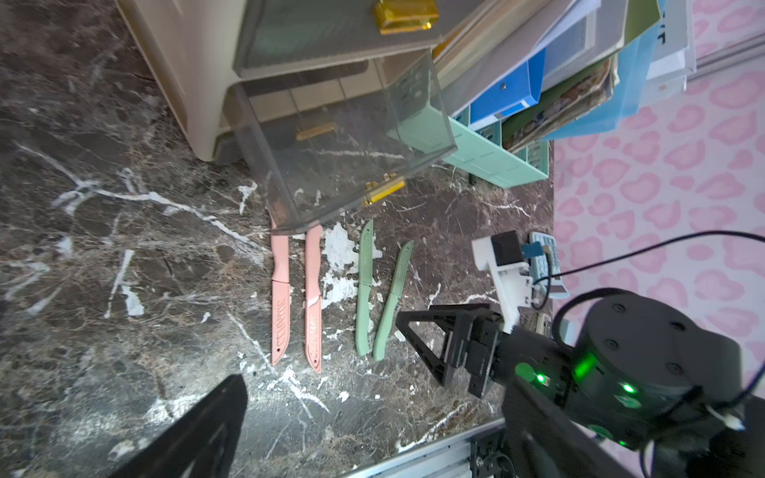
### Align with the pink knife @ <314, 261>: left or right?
Left

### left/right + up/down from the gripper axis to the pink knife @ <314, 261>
Left 7.1 centimetres and down 8.3 centimetres

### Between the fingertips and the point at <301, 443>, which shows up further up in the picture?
The fingertips

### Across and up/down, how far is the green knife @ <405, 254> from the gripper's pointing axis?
Right 4.8 centimetres and down 11.7 centimetres

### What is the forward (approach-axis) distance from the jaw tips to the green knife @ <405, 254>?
About 29.1 centimetres

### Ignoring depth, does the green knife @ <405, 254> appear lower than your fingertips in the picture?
No

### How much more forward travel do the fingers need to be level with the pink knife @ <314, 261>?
About 21.6 centimetres

